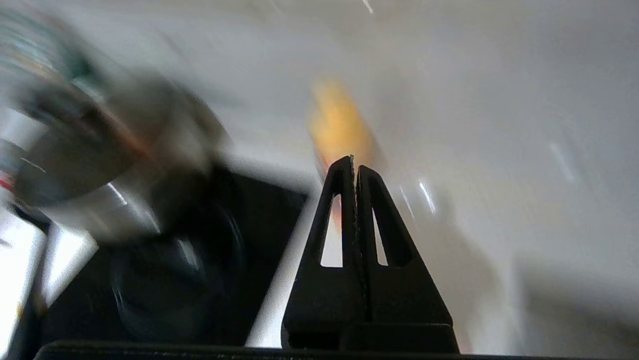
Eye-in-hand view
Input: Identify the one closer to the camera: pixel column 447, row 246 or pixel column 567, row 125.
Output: pixel column 567, row 125
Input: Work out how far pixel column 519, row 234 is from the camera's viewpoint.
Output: around 428 mm
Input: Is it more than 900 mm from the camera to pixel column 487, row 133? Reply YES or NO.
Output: NO
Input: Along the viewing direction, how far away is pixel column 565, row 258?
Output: around 405 mm
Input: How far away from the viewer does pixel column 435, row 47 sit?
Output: around 355 mm
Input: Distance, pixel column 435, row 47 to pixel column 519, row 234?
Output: around 267 mm
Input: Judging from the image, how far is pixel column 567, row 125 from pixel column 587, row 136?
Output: around 26 mm
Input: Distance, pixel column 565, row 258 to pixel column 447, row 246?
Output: around 141 mm
